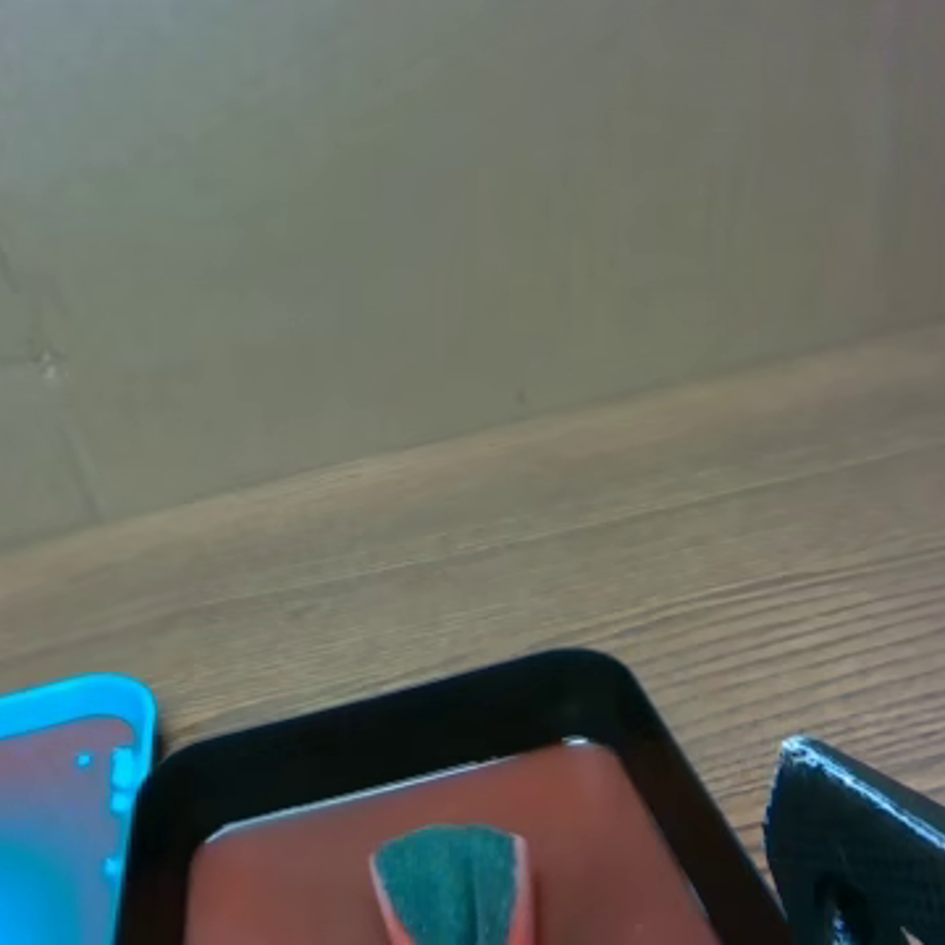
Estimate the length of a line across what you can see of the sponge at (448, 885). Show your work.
Physical span ≈ 4.8 cm
Edge pixels: (376, 885), (528, 885)
Apparent span = 528 - 376 = 152 px
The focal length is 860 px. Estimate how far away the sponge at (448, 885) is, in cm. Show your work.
Depth = focal length × physical span / apparent span = 860 × 4.8 / 152 = 27.2 cm
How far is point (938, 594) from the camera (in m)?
0.369
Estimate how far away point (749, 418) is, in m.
0.558
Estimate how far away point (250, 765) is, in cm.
32.8
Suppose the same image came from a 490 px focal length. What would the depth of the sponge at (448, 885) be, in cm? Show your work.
Depth = focal length × physical span / apparent span = 490 × 4.8 / 152 = 15.5 cm
